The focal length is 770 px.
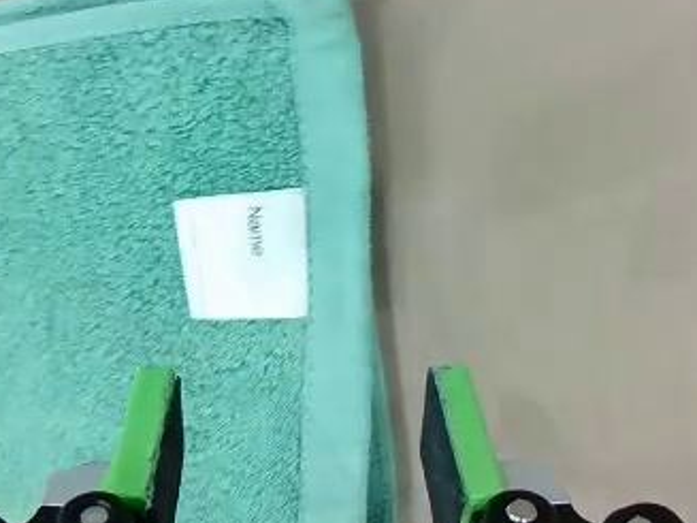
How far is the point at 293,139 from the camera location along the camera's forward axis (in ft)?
0.587

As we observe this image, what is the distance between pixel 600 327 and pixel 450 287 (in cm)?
3.8

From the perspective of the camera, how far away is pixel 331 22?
0.165m

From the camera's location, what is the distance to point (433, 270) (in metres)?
0.188

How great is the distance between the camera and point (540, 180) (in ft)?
0.570

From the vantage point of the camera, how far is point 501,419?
197 millimetres

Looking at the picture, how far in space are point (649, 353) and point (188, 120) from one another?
128 millimetres

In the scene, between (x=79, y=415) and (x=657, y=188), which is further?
(x=79, y=415)

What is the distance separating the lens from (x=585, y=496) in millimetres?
199

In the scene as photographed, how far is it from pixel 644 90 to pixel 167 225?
121mm

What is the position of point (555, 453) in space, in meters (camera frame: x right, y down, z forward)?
(0.055, 0.051, 0.197)

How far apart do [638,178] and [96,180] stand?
0.138 metres

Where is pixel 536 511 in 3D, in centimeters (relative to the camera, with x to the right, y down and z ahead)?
(2.6, 3.5, 10.3)

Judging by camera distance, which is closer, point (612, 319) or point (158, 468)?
point (158, 468)

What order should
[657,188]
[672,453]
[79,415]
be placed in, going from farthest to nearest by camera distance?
[79,415] > [672,453] > [657,188]

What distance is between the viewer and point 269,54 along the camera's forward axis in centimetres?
17.5

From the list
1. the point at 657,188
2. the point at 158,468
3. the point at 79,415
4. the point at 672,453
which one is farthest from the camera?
the point at 79,415

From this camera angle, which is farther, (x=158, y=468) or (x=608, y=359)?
(x=608, y=359)

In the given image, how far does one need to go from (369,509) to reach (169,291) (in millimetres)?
78

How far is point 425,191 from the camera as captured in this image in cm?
18.1

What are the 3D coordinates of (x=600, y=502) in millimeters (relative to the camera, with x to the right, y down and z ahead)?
(69, 66, 199)

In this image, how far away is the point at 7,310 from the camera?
226 mm

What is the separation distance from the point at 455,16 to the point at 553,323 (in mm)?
77
